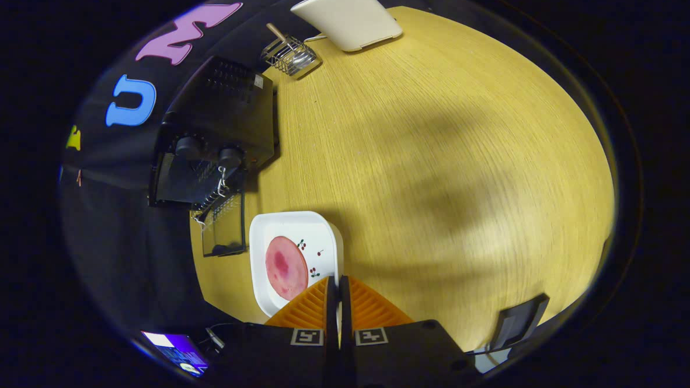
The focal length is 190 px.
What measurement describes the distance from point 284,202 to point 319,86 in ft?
0.71

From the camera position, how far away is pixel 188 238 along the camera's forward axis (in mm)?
626

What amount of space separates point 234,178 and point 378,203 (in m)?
0.24

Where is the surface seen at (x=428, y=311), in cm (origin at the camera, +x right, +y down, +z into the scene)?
(8.8, 13.9, 14.9)

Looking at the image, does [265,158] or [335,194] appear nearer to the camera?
[335,194]

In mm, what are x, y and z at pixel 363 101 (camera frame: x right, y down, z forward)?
(24, -136, 218)

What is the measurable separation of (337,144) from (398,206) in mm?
115

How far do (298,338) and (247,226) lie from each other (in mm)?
296

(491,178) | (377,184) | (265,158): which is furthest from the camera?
(265,158)

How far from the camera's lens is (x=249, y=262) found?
0.30 metres

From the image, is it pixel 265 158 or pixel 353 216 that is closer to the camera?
pixel 353 216

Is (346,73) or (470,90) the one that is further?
(346,73)

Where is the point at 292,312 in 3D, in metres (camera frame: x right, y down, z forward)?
(-0.030, 0.077, 0.086)

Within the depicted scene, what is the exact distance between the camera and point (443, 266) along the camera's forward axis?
0.15m

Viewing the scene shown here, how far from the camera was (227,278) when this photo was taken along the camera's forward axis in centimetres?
36.8

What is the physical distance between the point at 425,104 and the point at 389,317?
8.77 inches

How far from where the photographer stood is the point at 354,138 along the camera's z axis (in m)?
0.22

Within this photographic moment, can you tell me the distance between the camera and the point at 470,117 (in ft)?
0.50

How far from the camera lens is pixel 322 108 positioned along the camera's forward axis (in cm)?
25.0

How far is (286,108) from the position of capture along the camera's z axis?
0.29 m

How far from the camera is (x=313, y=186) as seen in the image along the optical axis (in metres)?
0.24

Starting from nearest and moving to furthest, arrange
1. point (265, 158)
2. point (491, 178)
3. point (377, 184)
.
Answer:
point (491, 178) → point (377, 184) → point (265, 158)

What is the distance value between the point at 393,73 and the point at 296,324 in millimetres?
303
